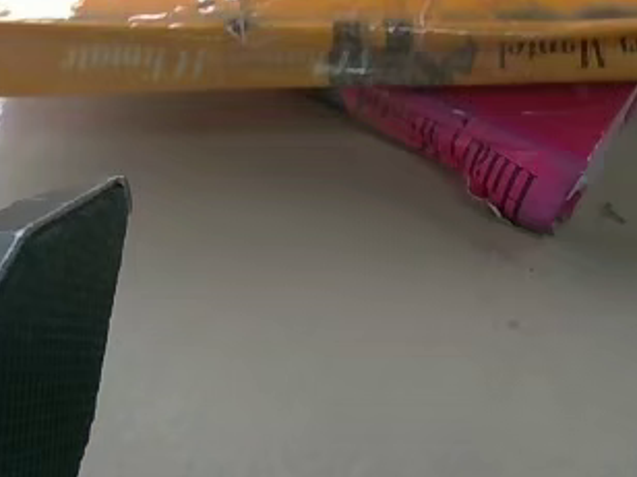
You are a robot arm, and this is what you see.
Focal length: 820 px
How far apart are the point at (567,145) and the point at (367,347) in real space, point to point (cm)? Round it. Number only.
7

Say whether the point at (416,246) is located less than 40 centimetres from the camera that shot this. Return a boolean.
true

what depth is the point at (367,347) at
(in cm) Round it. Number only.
20

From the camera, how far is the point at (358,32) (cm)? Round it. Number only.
20

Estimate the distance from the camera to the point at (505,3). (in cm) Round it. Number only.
21

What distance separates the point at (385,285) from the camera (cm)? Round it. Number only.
21

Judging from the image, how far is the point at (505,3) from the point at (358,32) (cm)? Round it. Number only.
4

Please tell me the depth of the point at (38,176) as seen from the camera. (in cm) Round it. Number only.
23

